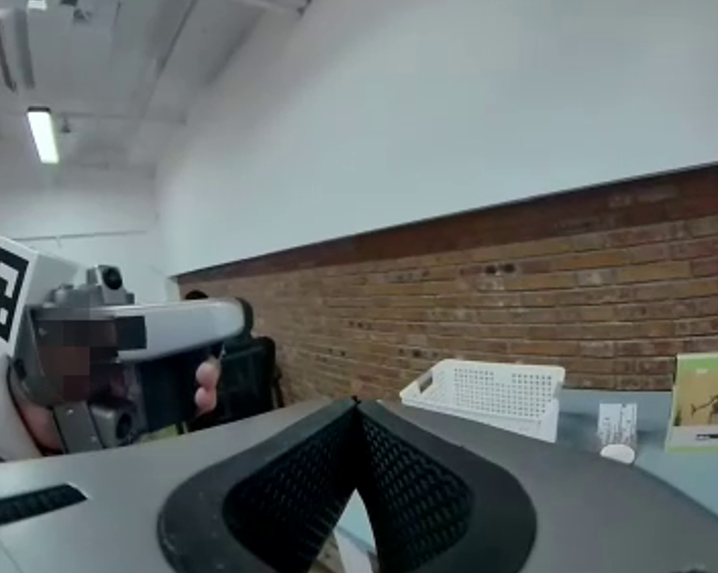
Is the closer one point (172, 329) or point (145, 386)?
point (172, 329)

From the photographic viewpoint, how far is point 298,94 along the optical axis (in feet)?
4.758

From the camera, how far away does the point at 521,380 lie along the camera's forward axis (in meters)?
0.769

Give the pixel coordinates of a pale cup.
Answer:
(621, 437)

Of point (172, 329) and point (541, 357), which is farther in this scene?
point (541, 357)

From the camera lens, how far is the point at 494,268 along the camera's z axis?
1.084 m

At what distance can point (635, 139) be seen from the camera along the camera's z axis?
23.46 inches

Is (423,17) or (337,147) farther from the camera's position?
(337,147)

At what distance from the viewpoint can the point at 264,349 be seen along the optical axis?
4.446ft

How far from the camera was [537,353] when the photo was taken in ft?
3.348

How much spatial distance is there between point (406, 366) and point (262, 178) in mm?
1386

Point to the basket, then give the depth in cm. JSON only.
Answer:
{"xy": [486, 392], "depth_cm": 84.1}

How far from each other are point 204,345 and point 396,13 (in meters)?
1.425

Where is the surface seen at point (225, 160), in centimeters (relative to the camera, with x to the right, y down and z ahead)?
(-103.7, -96.0, 213.7)

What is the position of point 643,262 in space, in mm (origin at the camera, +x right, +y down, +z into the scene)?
(860, -50, 740)

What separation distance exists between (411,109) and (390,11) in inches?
19.00

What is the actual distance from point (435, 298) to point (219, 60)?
248.9 cm

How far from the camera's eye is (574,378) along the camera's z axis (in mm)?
939

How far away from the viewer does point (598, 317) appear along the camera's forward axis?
2.822ft
